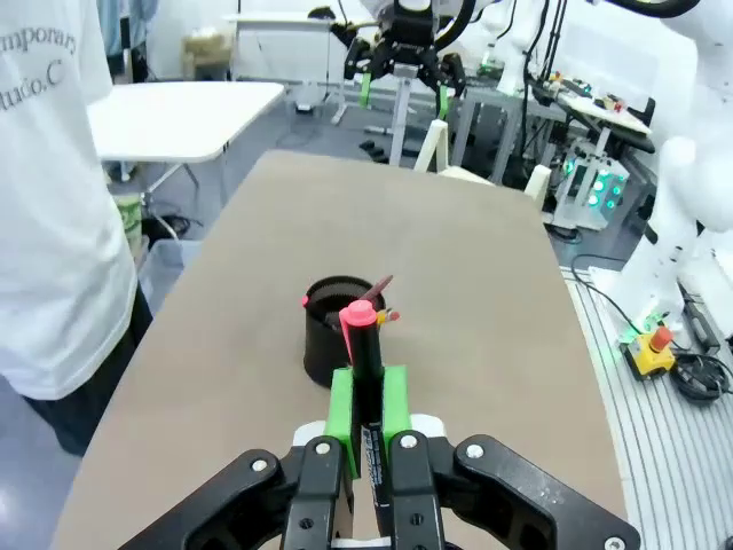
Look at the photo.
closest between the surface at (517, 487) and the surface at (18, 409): the surface at (517, 487)
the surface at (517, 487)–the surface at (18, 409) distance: 193 cm
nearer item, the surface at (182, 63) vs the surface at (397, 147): the surface at (397, 147)
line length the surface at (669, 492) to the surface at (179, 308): 82 cm
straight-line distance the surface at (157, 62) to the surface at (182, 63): 79 cm
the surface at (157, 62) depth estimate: 367 cm
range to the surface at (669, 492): 50 cm
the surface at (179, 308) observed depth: 52 cm
